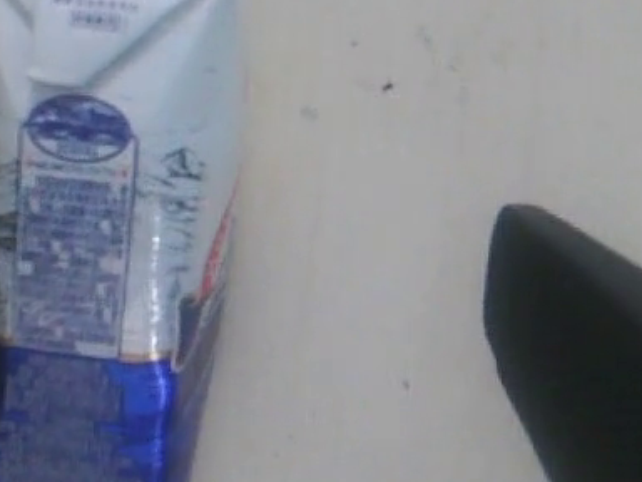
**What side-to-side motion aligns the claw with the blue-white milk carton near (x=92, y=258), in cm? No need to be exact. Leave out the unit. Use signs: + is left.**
2

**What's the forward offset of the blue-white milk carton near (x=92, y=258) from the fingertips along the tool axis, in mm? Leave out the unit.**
12

